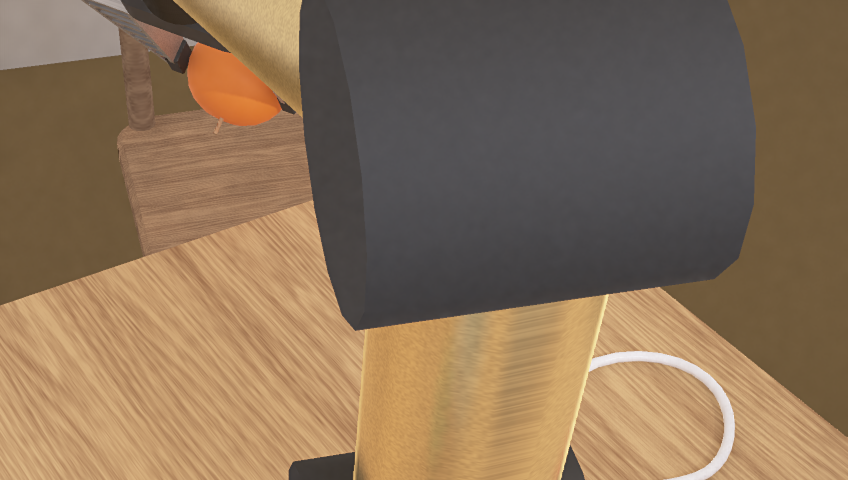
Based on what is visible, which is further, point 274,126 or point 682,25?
point 274,126

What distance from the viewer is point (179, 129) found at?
6.144 ft

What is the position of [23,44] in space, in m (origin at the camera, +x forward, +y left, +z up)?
(2.893, 0.656, 0.320)

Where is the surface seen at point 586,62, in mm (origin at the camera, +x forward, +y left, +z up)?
(387, -36, 39)

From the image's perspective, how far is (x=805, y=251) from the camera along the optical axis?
2.489 m

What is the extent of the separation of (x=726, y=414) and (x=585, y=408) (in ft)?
0.238

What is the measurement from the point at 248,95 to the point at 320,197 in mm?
585

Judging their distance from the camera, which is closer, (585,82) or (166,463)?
(585,82)

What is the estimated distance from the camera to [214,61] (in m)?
1.015

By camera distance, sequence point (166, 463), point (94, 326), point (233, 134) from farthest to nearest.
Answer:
point (233, 134)
point (94, 326)
point (166, 463)

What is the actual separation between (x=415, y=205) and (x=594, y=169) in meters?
0.041

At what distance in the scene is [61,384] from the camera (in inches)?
36.94

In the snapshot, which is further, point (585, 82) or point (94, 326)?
point (94, 326)

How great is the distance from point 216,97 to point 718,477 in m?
0.361

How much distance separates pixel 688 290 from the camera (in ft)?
7.916

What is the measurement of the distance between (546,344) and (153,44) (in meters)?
0.594

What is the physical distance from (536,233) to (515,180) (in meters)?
0.014

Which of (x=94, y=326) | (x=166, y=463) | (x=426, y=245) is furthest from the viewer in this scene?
(x=94, y=326)

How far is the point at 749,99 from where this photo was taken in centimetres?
39.3

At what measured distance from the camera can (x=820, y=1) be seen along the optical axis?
311.6cm

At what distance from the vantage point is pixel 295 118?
6.207 ft

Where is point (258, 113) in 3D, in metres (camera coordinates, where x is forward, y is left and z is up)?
(1.028, 0.096, 0.074)

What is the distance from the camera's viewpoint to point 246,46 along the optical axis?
516mm
